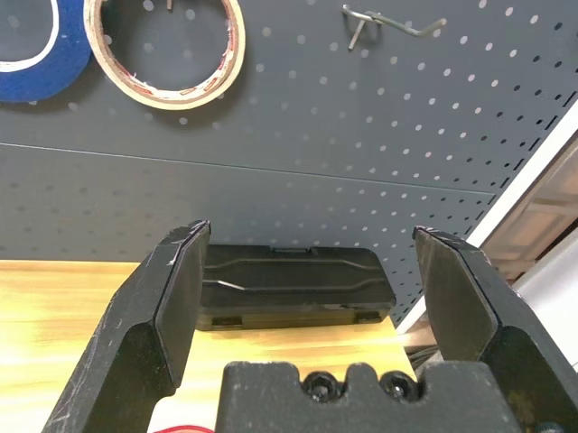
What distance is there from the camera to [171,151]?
0.29m

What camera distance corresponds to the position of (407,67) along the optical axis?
0.29m

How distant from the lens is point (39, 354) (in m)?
0.29

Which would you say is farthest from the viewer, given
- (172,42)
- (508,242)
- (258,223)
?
(508,242)

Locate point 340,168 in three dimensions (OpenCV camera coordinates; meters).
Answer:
(0.055, -0.044, 0.341)

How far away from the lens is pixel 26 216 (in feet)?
1.01

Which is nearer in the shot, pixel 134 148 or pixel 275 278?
pixel 134 148

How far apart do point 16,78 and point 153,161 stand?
102mm

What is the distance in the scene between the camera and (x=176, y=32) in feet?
0.77

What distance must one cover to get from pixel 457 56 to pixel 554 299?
1.307ft

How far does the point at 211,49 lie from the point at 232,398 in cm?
24.1

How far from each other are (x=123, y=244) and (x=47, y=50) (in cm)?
18.3

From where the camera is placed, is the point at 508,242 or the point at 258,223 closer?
the point at 258,223

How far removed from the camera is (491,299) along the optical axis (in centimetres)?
8.3

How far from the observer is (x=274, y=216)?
14.27 inches

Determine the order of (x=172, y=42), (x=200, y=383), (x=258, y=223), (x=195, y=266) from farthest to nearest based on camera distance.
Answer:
(x=258, y=223), (x=200, y=383), (x=172, y=42), (x=195, y=266)

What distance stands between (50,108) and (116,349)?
24.8 cm

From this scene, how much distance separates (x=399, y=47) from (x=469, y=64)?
0.229ft

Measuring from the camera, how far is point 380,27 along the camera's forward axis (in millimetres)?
266

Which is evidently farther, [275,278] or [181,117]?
[275,278]

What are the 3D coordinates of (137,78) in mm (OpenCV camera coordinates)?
(-99, -93, 245)

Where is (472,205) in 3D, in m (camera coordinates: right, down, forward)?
(0.222, -0.011, 0.415)

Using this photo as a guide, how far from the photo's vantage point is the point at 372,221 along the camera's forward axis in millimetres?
395
